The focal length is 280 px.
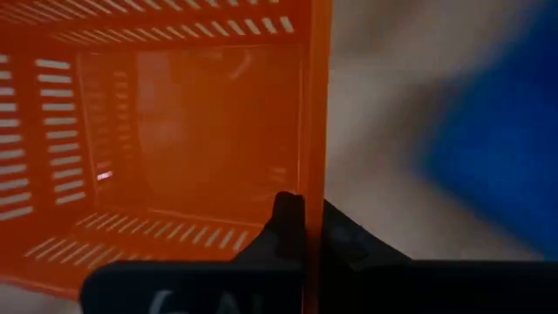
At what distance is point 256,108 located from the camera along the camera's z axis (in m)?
0.175

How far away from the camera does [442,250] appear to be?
187 millimetres

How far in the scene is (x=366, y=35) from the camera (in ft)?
0.659

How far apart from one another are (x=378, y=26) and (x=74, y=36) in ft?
0.662

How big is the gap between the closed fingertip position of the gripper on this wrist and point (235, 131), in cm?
8.8

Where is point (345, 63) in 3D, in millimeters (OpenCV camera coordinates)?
(46, -68, 199)

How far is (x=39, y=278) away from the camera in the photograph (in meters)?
0.142

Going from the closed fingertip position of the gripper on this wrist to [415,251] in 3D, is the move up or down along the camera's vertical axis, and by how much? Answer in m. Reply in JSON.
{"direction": "down", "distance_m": 0.042}

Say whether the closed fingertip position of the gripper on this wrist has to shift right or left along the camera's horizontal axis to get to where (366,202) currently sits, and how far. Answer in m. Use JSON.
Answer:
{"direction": "right", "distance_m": 0.047}

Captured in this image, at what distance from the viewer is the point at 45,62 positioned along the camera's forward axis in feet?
0.588

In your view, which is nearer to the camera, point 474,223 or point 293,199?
point 293,199

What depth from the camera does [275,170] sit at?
17.7 cm

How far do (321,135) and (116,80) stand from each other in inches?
6.87

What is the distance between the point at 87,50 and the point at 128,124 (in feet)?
0.186

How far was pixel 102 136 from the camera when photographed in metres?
0.195

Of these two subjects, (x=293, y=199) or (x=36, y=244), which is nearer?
(x=293, y=199)

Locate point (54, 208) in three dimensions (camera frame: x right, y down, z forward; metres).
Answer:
(-0.148, 0.032, 0.183)

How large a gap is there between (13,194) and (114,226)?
59 mm

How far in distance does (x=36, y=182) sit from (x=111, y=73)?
0.084m

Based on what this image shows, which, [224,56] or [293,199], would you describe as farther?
[224,56]

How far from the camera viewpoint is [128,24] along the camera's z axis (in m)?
0.160

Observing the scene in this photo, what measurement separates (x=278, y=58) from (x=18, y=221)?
0.185 m

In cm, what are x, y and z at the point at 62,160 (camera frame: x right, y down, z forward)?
(-14.6, 0.1, 18.6)

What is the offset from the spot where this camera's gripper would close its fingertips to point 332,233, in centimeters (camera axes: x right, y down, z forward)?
(0.3, 0.0, -3.6)

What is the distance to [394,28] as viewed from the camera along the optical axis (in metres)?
0.199
